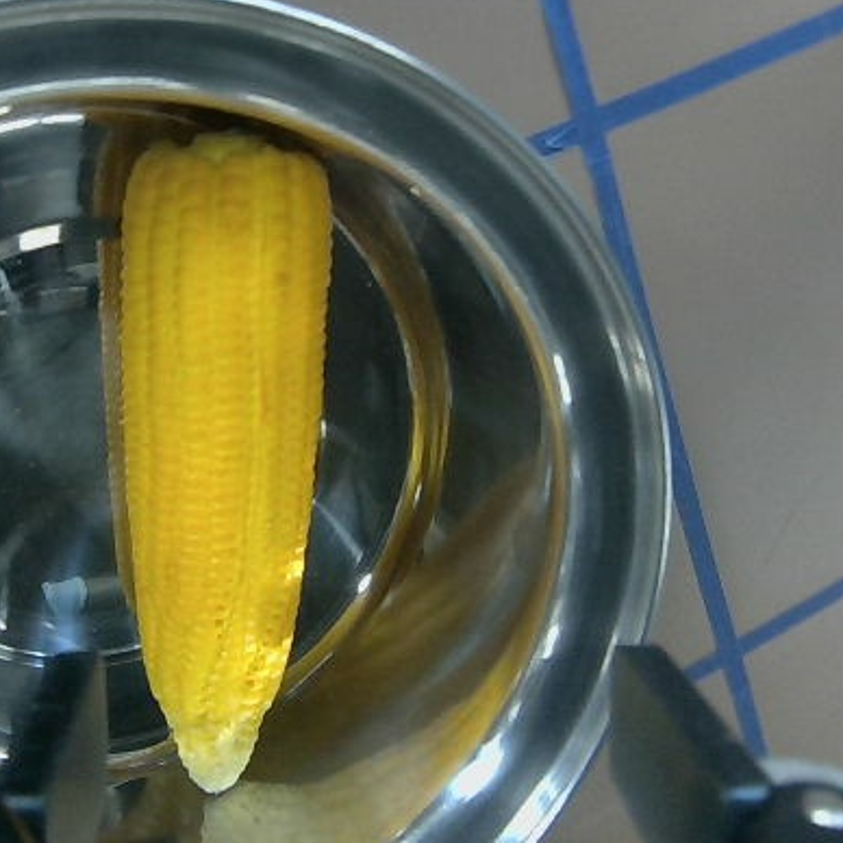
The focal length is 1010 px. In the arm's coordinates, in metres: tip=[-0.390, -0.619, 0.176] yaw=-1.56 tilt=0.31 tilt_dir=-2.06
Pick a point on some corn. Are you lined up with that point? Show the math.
Corn: at (227, 214)
Going straight down, the gripper lands at: (231, 488)
Offset right in the image: about 0.000 m
Offset up in the image: about 0.065 m
Image right, in the arm's axes = (cos(yaw), sin(yaw)) = (cos(-1.56), sin(-1.56)) = (0.011, -1.000)
Image up, in the arm's axes = (-sin(yaw), cos(yaw)) = (1.000, 0.011)
Move = offset right * image right + offset up * image up = 0.000 * (0.011, -1.000) + 0.065 * (1.000, 0.011) = (0.065, 0.001) m
New position = tip + move = (-0.390, -0.619) + (0.065, 0.001) = (-0.325, -0.618) m
Distance to move = sqrt(0.065^2 + 0.001^2) = 0.065 m
Lined up (within 0.02 m)? 0.065 >= 0.02, so no
